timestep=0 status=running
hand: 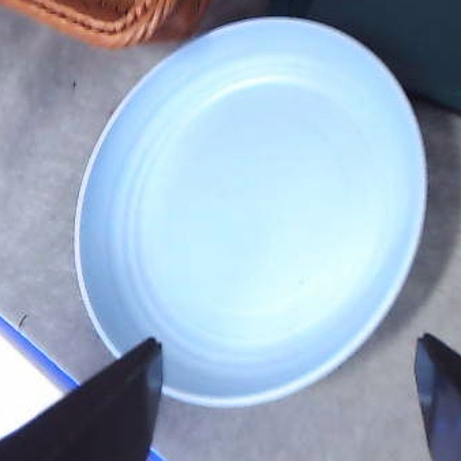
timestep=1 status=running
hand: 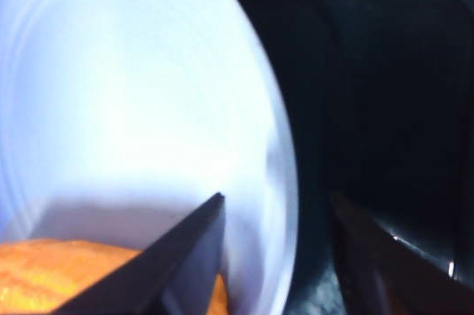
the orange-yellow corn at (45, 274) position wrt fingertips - 3.4 in left, 1.5 in down, 0.5 in forward
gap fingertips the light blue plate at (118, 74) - 3.8 in
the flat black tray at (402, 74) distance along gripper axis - 0.4 in
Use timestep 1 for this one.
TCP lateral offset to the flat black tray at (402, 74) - 1.4 in right
